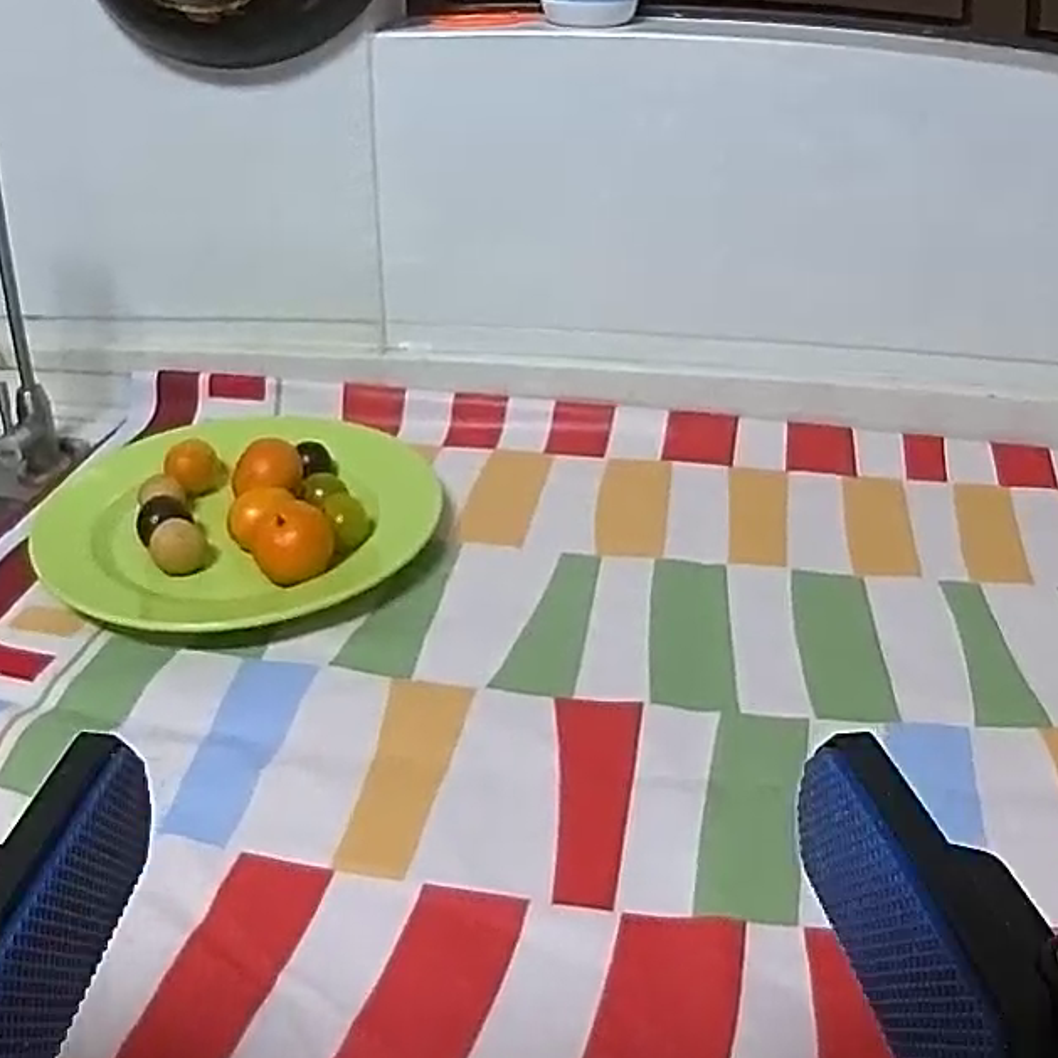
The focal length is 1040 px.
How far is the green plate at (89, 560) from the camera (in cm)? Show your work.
Physical size ≈ 21.6 cm
Opposite edges: (36, 570), (436, 478)
Apparent size = √((436 - 36)² + (570 - 478)²) = 410 px
Distance from the camera = focal length × physical size / apparent size = 1040 × 21.6 / 410 = 54.8 cm
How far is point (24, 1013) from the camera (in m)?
0.075
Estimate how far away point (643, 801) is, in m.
0.365
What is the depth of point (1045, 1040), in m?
0.064
